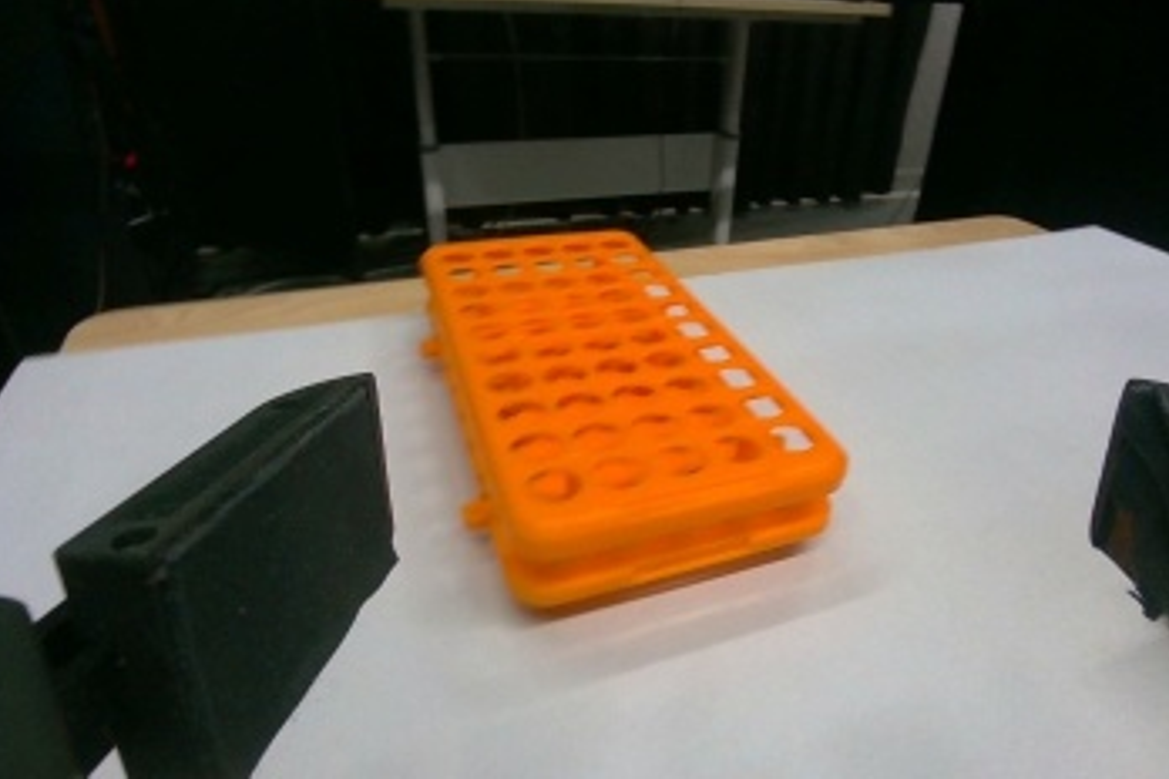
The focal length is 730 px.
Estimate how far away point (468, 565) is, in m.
0.271
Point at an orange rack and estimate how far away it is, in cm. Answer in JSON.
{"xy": [660, 468], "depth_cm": 25.3}
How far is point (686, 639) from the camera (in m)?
0.249
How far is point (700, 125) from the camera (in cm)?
222.9
